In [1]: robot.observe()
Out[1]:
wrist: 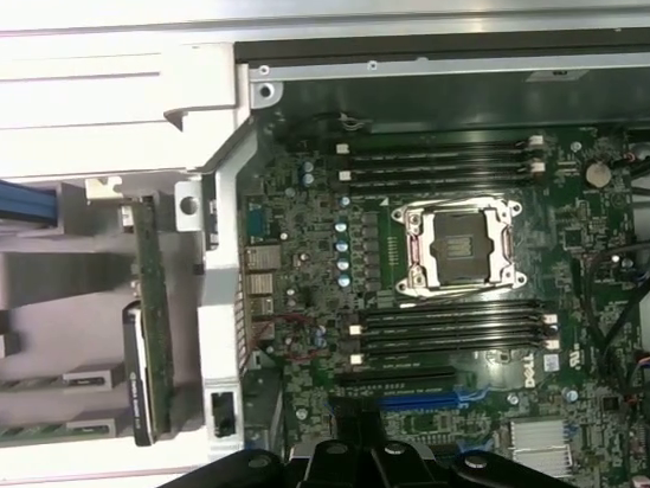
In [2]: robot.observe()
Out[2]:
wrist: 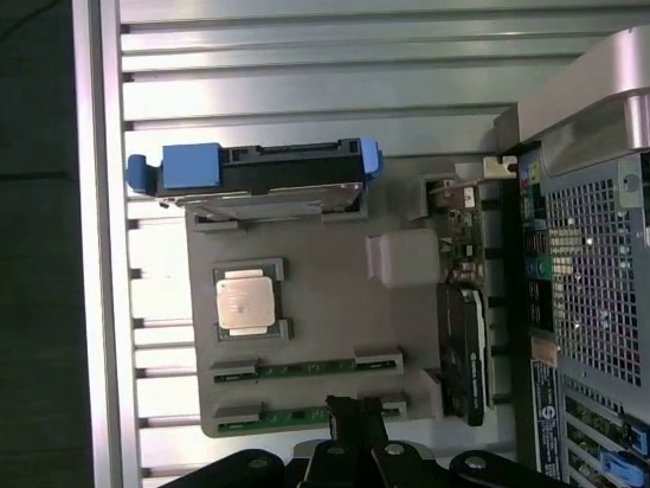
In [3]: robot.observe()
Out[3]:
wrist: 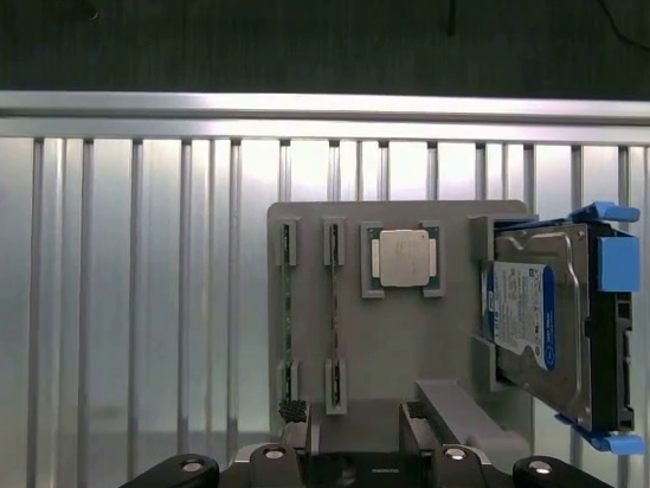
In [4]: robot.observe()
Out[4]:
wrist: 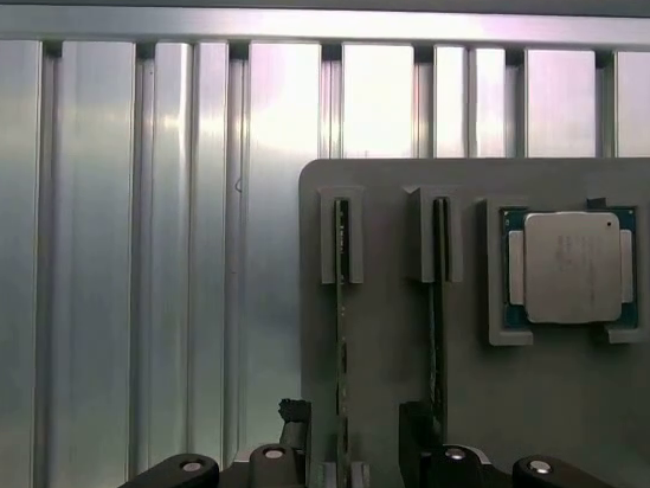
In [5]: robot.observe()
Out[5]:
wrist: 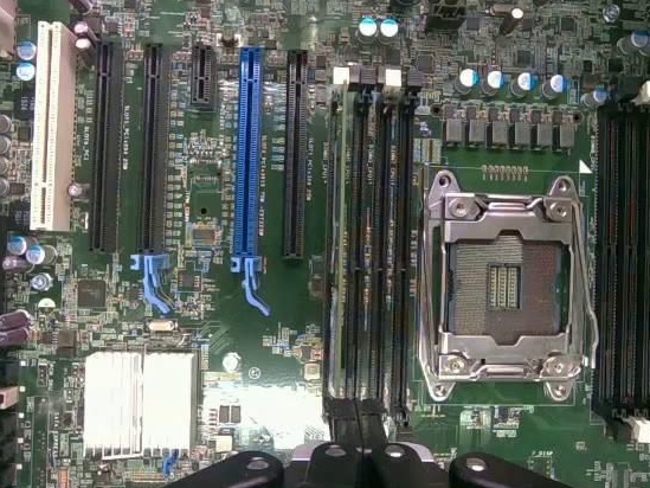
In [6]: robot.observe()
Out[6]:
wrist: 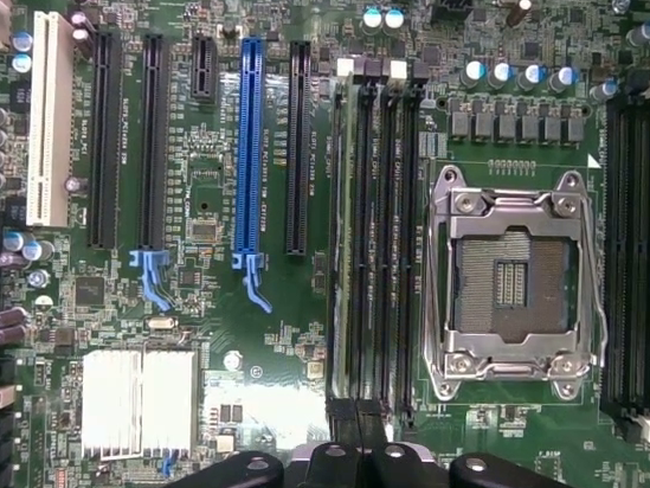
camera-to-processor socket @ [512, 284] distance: 20 cm
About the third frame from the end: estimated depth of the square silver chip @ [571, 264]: 18 cm
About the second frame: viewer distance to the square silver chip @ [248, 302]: 36 cm
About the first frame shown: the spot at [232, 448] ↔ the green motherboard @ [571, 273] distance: 29 cm
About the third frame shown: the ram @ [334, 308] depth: 36 cm
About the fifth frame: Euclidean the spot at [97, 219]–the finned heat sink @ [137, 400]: 8 cm
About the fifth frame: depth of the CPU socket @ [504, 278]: 21 cm
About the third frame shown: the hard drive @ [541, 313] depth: 27 cm
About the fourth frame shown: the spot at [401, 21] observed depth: 20 cm
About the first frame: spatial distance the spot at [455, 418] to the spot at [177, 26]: 39 cm
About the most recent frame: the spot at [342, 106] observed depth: 20 cm
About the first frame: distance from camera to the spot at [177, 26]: 38 cm
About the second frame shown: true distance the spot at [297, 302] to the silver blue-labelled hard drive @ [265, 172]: 17 cm
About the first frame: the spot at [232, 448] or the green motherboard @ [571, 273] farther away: the green motherboard @ [571, 273]
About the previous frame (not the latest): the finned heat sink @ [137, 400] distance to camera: 20 cm
